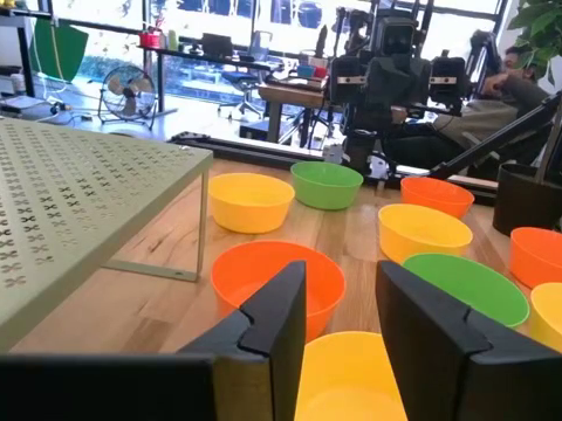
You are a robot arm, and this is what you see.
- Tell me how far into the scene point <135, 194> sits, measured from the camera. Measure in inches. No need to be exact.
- about 10 inches
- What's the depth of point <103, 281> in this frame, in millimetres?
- about 381 millimetres
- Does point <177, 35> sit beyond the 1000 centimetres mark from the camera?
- no
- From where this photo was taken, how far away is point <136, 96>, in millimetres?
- about 4639 millimetres
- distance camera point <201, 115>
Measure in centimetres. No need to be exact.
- about 484 centimetres
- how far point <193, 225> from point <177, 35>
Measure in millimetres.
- about 4575 millimetres
